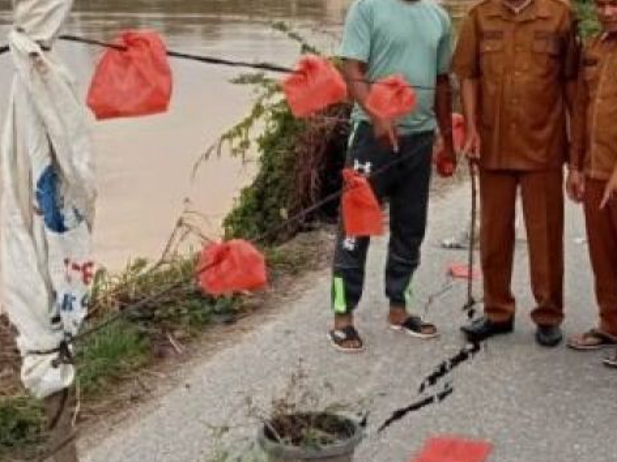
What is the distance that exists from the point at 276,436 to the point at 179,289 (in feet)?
7.11

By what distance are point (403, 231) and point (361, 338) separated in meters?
0.49

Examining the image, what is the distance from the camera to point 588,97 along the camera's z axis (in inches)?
185

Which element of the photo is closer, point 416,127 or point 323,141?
point 416,127

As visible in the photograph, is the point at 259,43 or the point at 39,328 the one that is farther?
the point at 259,43

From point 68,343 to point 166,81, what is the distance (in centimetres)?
62

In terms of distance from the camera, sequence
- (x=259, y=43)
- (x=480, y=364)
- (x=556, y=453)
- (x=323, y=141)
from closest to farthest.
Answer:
(x=556, y=453), (x=480, y=364), (x=323, y=141), (x=259, y=43)

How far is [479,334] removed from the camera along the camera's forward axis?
16.7 ft

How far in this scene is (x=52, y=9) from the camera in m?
2.43

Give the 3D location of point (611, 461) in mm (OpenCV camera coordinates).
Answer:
(976, 744, 3808)

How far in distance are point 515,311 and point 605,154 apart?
1.06m

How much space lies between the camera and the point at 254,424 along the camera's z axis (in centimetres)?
429

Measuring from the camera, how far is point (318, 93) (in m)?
4.34

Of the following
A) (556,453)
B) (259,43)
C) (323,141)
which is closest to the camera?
(556,453)

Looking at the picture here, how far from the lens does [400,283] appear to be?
17.1ft

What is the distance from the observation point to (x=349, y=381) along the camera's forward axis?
15.3ft

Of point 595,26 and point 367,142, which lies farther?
point 595,26

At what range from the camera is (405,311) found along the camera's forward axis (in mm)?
5295

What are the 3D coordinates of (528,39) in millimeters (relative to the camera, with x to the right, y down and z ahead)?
(879, -765, 4669)

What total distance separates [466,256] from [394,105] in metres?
2.24

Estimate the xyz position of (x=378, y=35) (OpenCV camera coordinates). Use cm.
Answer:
(29, -80, 481)

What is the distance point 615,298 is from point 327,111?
11.2ft

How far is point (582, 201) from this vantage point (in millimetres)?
4837
